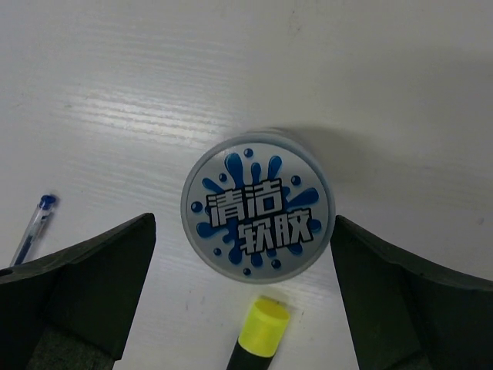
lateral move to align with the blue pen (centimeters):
left 14.0
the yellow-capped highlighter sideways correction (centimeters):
right 1.2
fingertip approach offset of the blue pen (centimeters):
3.8
